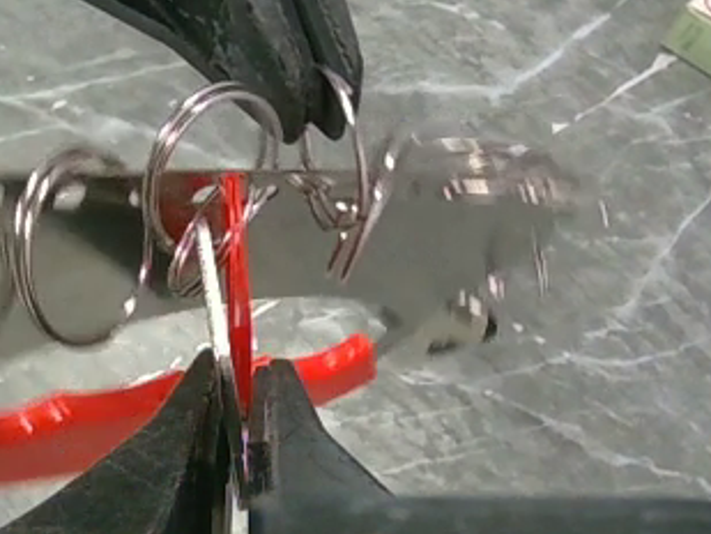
[request] So how far away from us is the spot at pixel (x=178, y=505) in this picture? Measure in centimeters.
[reply] 8.3
[request] depth of the spot at pixel (x=597, y=74)
Measure in centimeters.
[reply] 49.0
[request] Give me the range from the camera to the spot at pixel (x=488, y=357). Measure in centimeters.
[reply] 40.1
